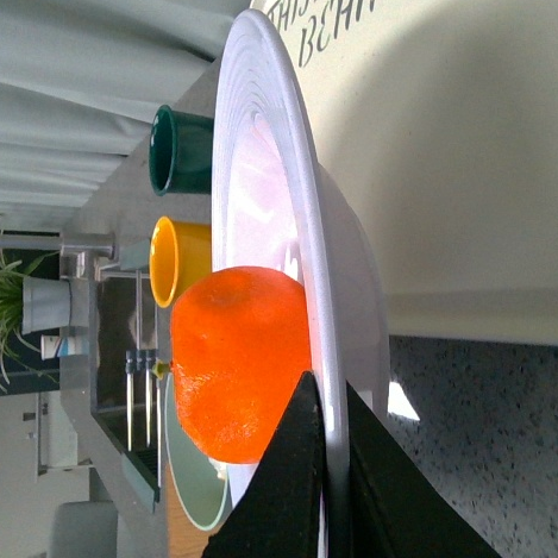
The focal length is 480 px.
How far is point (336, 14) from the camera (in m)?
0.292
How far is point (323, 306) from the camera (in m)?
0.082
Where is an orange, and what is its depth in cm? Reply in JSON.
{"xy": [240, 350], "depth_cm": 14.2}
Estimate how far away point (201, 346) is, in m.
0.144
